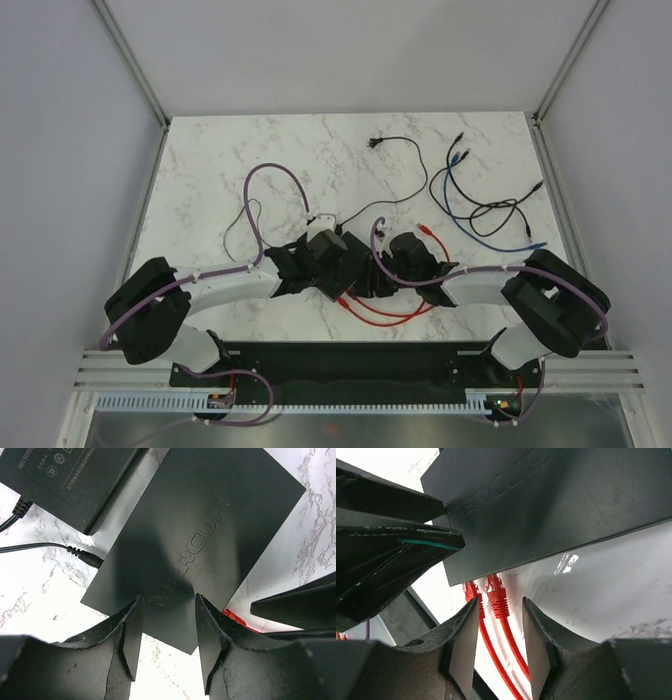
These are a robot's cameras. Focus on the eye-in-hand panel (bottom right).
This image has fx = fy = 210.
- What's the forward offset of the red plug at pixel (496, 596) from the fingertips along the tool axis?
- Approximately 0.6 centimetres
